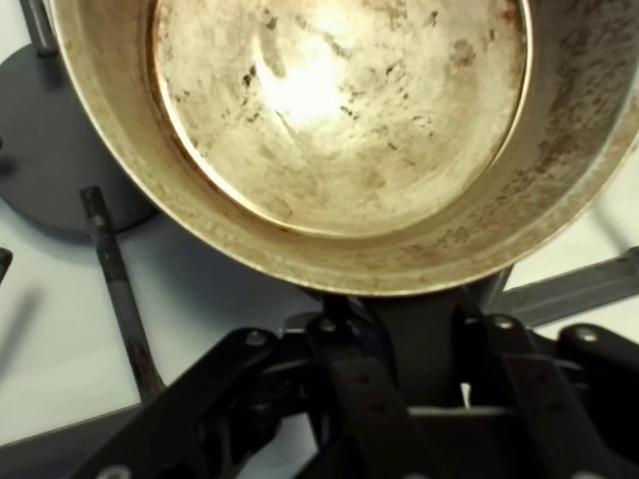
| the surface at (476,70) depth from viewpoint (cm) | 17.4 |
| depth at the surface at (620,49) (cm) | 14.5 |
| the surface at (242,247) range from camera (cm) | 12.1 |
